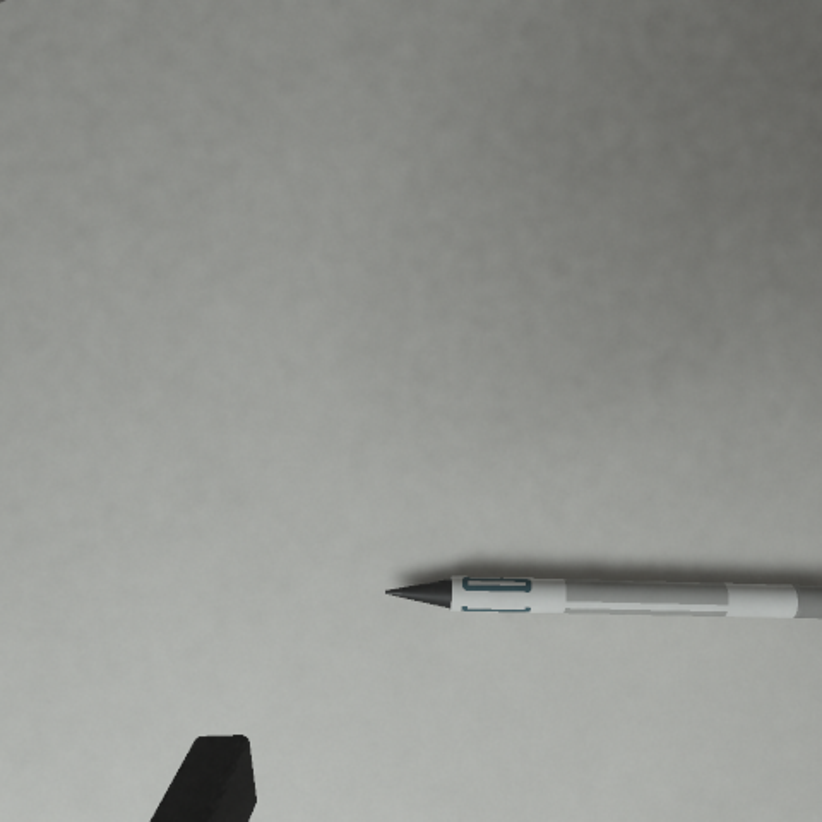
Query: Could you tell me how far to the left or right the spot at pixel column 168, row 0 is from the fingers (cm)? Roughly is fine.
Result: left: 10 centimetres
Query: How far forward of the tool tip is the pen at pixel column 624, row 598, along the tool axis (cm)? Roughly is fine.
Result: 9 centimetres
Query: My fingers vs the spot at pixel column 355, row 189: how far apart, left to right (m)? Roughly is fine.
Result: left: 0.06 metres
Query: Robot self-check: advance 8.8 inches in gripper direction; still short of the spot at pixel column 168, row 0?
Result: no
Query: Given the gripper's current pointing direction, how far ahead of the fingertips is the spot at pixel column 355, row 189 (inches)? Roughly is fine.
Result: 5 inches
